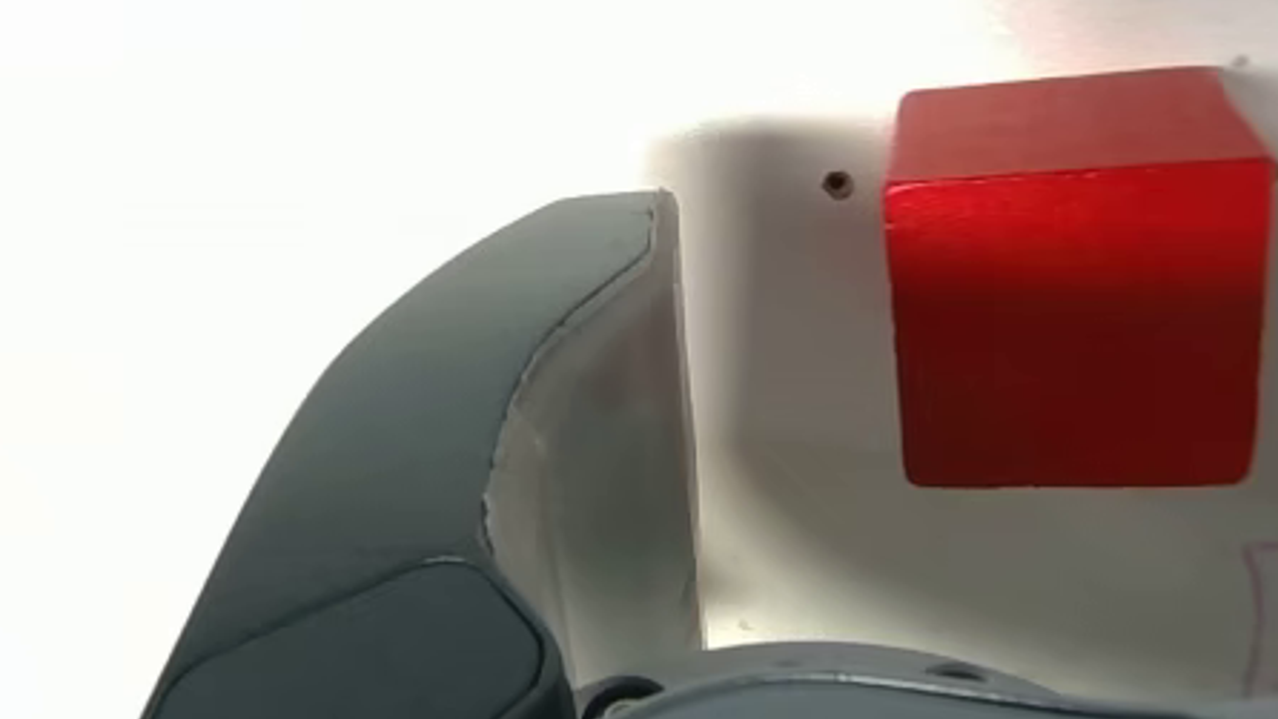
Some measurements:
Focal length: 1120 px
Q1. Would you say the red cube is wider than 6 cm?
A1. No

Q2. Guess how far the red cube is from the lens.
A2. 12.6 cm

